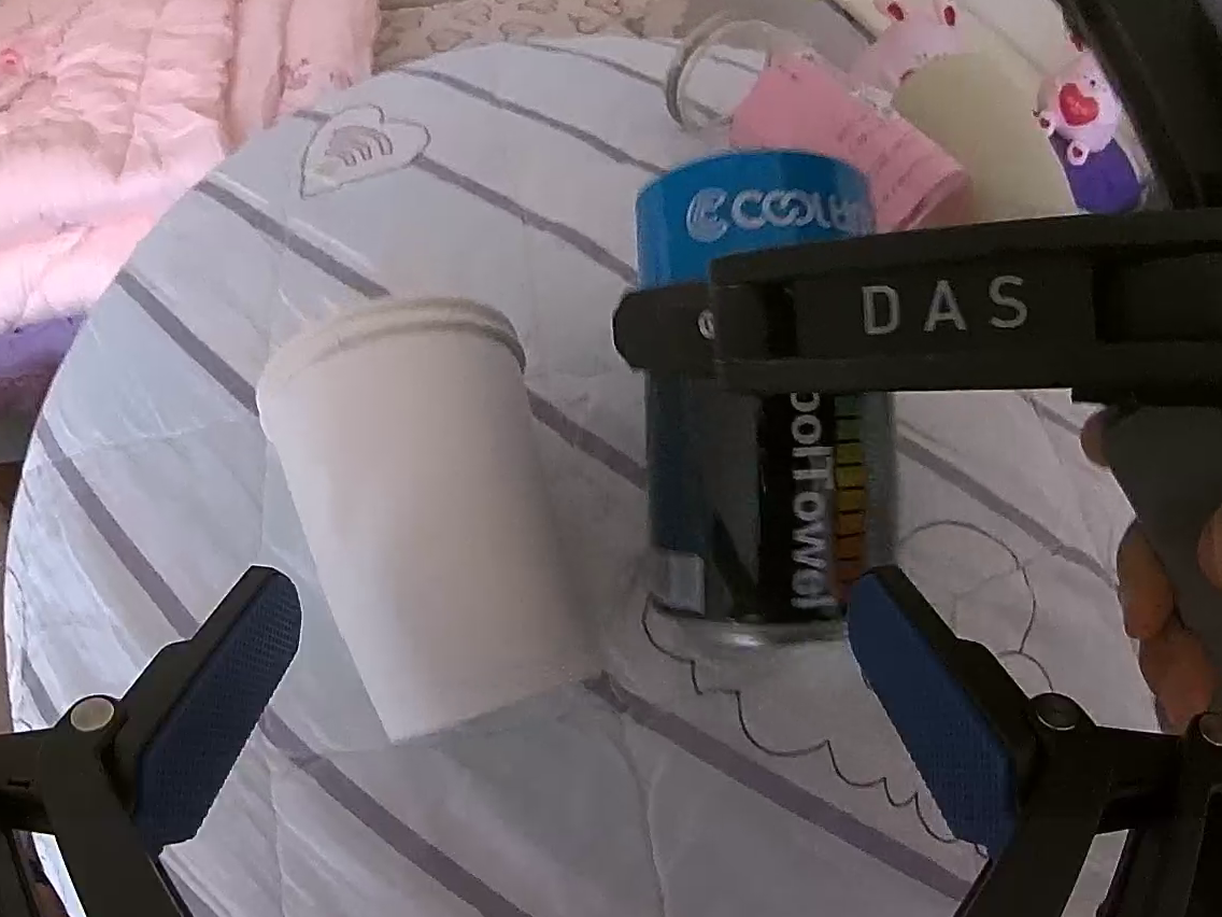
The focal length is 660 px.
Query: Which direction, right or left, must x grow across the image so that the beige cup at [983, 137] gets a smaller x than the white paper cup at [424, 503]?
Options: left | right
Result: left
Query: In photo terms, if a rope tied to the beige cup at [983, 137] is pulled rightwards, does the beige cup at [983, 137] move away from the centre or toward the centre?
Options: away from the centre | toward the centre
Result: away from the centre
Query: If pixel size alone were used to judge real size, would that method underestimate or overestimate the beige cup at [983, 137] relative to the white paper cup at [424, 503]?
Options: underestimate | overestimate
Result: underestimate
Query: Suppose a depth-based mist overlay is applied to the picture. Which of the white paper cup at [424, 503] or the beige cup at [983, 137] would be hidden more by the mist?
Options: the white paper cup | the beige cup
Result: the beige cup
